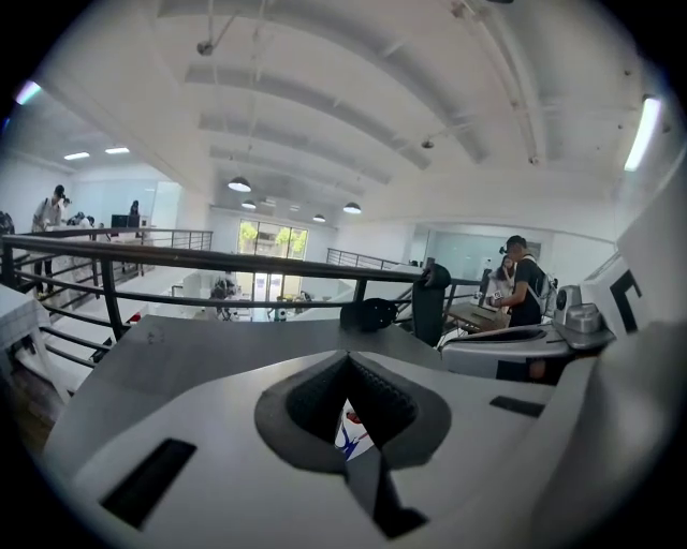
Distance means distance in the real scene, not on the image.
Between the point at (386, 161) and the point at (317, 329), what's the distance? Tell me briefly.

My estimate is 15.1 feet.

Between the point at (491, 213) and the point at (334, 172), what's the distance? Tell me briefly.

My estimate is 14.2 feet.

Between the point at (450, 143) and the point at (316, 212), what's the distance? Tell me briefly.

My estimate is 16.7 feet.

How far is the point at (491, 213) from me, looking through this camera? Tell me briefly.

The depth is 8.4 feet.

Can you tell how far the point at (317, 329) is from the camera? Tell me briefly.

The depth is 2.3 feet.

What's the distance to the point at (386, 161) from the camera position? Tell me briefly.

The camera is 12.4 feet from the point at (386, 161).

